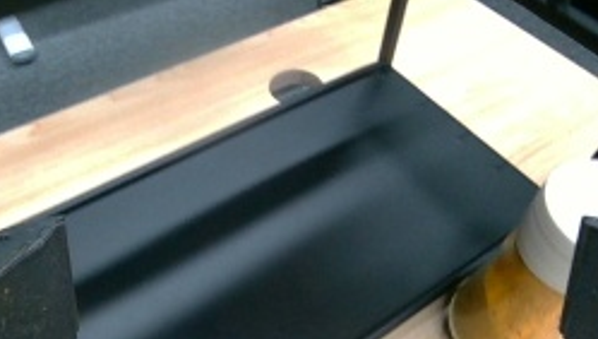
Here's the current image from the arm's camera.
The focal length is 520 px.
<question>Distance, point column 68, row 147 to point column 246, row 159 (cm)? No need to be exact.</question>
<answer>~14 cm.</answer>
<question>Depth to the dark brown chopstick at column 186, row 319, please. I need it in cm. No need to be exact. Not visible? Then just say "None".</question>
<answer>None</answer>
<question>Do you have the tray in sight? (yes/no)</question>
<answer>Yes.</answer>
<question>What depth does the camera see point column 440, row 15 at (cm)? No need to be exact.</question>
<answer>~56 cm.</answer>
